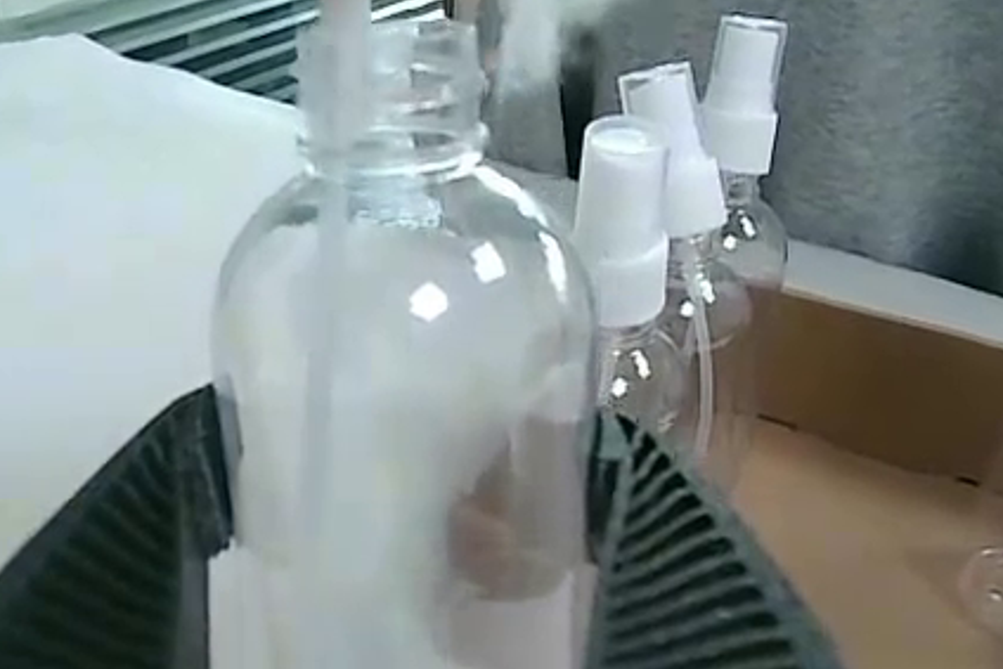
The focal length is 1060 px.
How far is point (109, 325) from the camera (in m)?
0.420
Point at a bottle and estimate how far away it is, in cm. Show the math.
Pixel: (405, 308)
Endpoints: (223, 430), (590, 430)
Size in the image = 590 − 223 = 367 px
Physical size ≈ 4.2 cm
Depth = focal length × physical size / size in the image = 1060 × 4.2 / 367 = 12.1 cm
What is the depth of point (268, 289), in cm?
11.6
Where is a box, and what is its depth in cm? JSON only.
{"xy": [890, 367], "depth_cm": 34.0}
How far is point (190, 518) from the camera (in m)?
0.111
